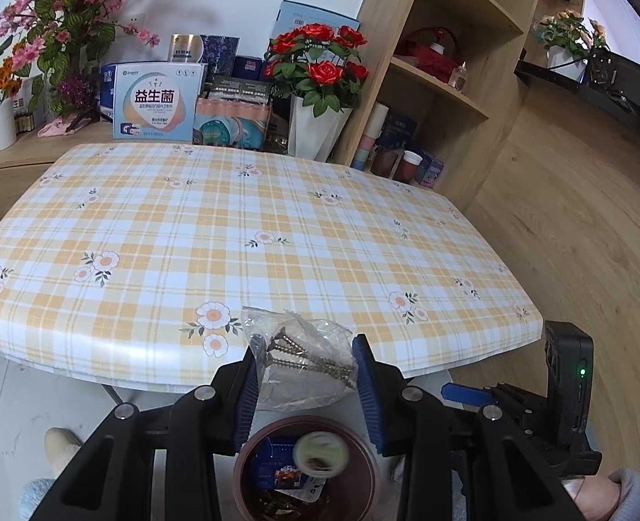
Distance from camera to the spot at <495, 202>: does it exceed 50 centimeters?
Yes
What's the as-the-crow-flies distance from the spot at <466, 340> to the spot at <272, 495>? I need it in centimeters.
51.1 centimeters
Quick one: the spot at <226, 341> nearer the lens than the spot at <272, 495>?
Yes
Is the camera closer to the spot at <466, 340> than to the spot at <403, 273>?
Yes
